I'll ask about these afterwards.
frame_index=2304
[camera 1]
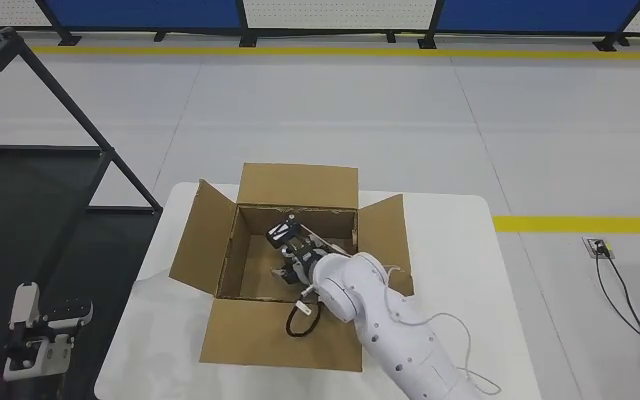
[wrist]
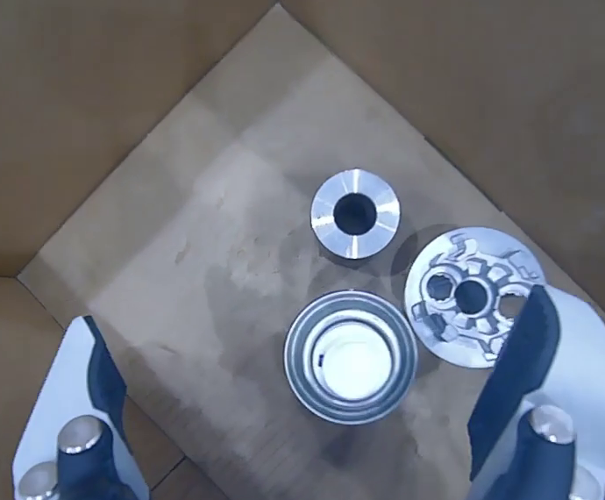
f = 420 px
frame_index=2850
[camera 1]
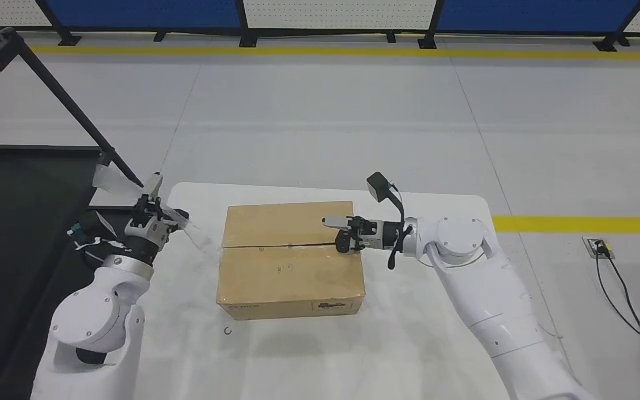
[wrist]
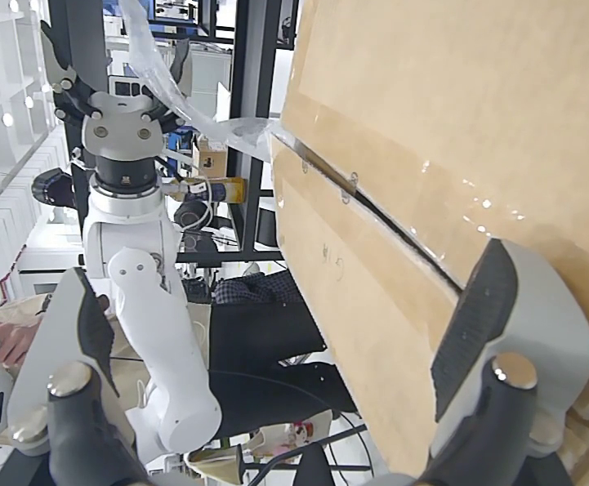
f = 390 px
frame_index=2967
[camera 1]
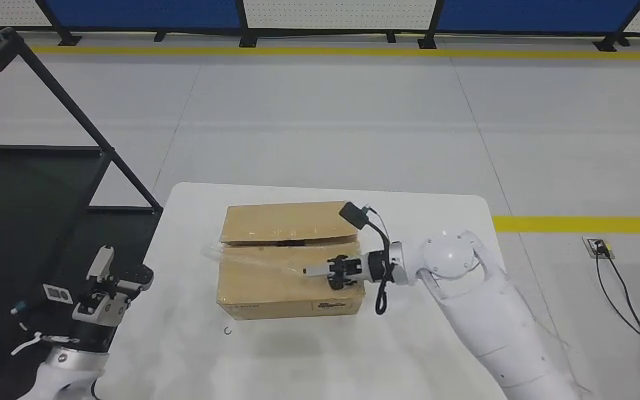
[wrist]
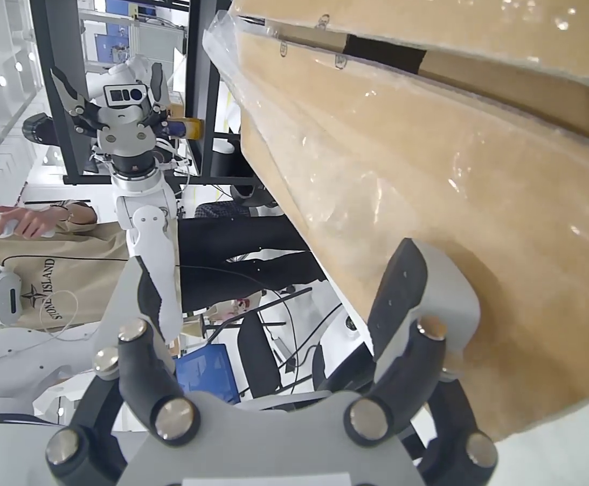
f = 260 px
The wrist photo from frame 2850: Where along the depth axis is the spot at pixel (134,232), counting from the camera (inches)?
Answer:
Roughly 17 inches.
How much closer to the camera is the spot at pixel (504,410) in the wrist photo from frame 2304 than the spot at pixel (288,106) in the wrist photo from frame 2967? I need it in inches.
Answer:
4 inches.
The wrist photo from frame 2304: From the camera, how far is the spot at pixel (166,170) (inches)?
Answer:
Roughly 10 inches.
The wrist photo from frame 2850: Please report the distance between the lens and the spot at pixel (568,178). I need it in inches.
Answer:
Roughly 4 inches.
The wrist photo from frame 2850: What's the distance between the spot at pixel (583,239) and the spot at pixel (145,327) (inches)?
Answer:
Roughly 19 inches.
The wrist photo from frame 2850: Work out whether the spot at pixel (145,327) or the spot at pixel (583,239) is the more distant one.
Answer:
The spot at pixel (145,327).
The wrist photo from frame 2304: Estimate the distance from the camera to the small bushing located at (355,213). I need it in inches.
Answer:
Roughly 8 inches.
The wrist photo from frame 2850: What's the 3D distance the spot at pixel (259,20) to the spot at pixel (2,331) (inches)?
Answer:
Roughly 36 inches.
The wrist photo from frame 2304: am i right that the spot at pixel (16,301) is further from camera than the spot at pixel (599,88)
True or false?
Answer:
True.
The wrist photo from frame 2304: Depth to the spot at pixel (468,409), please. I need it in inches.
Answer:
Roughly 9 inches.
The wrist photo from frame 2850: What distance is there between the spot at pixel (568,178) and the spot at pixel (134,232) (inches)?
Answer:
Roughly 16 inches.
